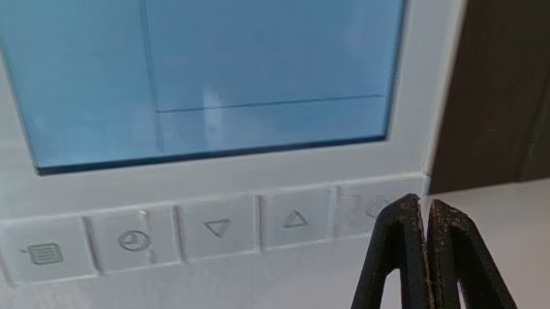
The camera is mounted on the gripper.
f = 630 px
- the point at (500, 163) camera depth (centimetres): 14.7
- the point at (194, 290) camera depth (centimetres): 16.2
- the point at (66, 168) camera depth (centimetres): 11.7
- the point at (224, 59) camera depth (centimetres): 11.2
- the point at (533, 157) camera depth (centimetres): 14.8
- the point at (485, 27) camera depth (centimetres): 12.2
